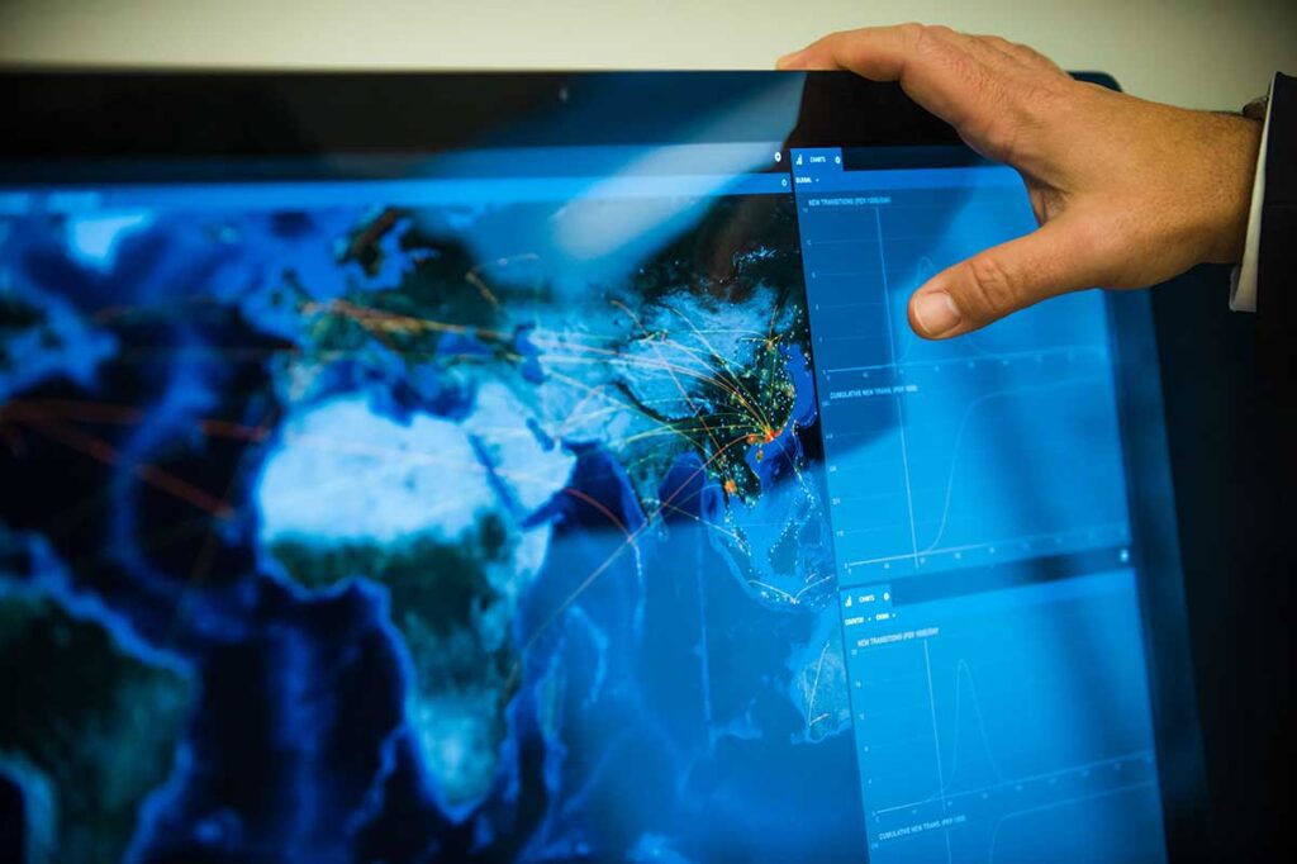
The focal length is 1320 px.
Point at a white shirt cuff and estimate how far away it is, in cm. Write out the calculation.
Location: (1253, 236)
Endpoints: (1240, 309), (1272, 81)
Size in the image = √((1272 − 1240)² + (309 − 81)²) = 230 px
True size ≈ 8.0 cm
Depth = focal length × true size / size in the image = 1320 × 8.0 / 230 = 45.9 cm
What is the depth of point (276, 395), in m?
0.346
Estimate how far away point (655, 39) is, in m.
0.510
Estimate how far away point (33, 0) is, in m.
0.440
